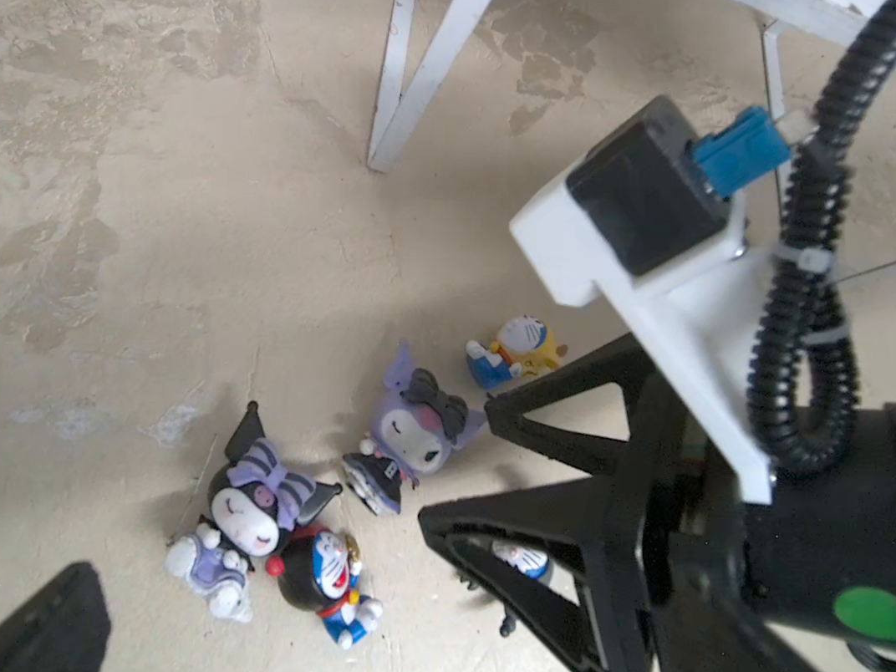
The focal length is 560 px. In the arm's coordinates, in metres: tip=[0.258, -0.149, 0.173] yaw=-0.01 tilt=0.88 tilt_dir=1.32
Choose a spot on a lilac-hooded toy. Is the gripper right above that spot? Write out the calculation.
Lilac-hooded toy: at (421, 425)
Going straight down, the gripper lands at: (296, 560)
Gap right in the picture ≈ 0.049 m
Gap up in the picture ≈ 0.046 m
Picture right, in the arm's axes = (cos(yaw), sin(yaw)) = (cos(-0.01), sin(-0.01)) = (1.000, -0.010)
Picture up, in the arm's axes = (-sin(yaw), cos(yaw)) = (0.010, 1.000)
Move = gap right × picture right + gap up × picture up = 0.049 × (1.000, -0.010) + 0.046 × (0.010, 1.000) = (0.049, 0.046) m
Target = tip + move = (0.258, -0.149) + (0.049, 0.046) = (0.307, -0.103) m
Length of the move = √(0.049² + 0.046²) = 0.067 m
Lined up (within 0.02 m)? 0.067 ≥ 0.02, so no
